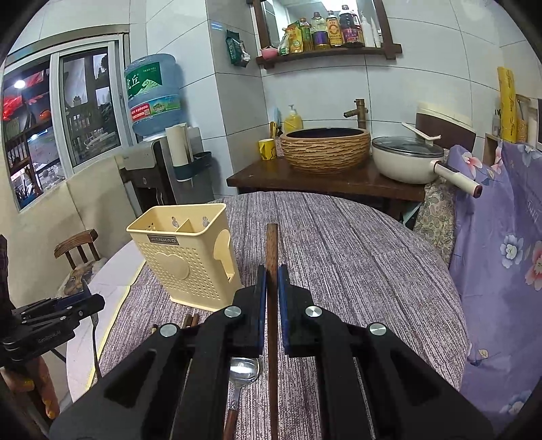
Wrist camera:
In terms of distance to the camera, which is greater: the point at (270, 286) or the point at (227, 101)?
the point at (227, 101)
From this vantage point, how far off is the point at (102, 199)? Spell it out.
seventy-seven centimetres
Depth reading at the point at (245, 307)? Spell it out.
eight centimetres
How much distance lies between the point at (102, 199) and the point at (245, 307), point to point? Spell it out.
one hundred eight centimetres
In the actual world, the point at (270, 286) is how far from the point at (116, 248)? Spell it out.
one hundred ten centimetres
